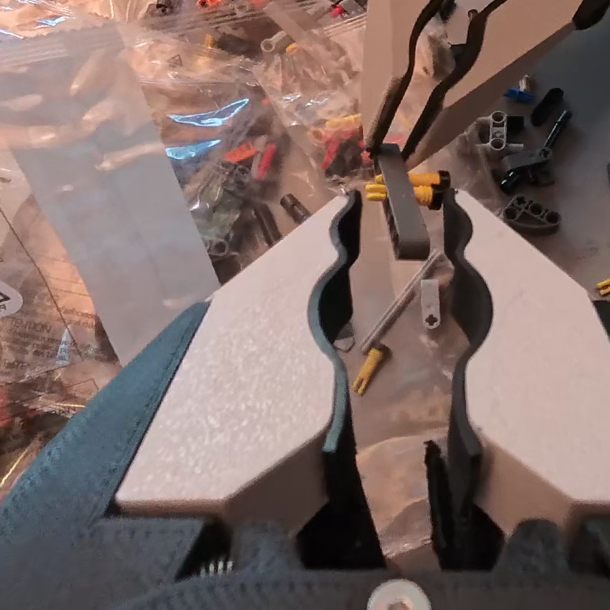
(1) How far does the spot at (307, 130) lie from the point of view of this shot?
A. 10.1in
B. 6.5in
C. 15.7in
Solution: A.
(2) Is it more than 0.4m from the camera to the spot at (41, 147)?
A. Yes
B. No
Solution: B.
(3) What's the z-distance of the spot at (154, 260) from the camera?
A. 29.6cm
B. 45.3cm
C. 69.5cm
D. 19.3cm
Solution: D.
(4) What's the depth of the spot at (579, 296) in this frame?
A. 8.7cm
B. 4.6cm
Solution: A.
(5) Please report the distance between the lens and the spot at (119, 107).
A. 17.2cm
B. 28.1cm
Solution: A.
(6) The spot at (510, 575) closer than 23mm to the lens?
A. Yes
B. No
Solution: B.
